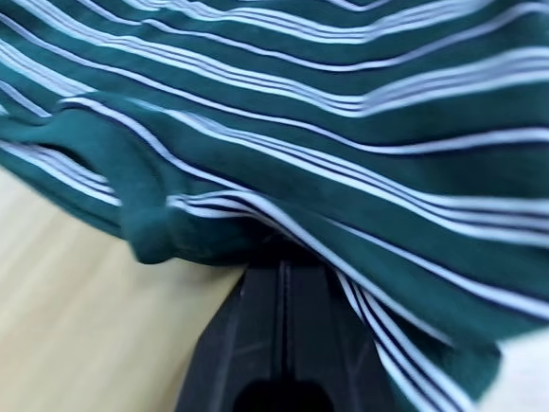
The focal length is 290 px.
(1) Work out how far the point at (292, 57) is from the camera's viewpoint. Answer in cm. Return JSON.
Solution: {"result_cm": 13.5}
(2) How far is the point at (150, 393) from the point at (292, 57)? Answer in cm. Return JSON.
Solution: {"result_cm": 14.3}
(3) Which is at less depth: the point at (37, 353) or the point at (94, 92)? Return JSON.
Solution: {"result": "point at (37, 353)"}
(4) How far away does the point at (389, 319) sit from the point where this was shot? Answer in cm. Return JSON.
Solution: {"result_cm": 7.6}
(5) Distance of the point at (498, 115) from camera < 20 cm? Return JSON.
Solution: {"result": true}
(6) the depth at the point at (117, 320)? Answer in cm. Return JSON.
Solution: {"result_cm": 10.0}
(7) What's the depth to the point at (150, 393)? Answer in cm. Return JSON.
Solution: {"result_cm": 8.6}
